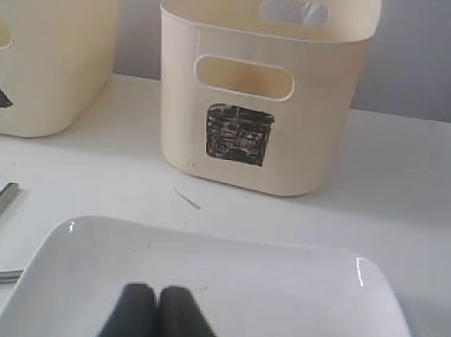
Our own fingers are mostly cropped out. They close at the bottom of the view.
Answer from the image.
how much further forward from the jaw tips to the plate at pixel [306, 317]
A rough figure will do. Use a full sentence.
Projected onto the approach axis, the distance from the fingertips to the plate at pixel [306, 317] comes to 22 centimetres.
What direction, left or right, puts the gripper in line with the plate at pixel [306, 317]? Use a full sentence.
To line up with the plate at pixel [306, 317], the gripper must shift right.
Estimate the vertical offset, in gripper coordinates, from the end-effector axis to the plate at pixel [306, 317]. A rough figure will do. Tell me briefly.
Go 15 centimetres down.
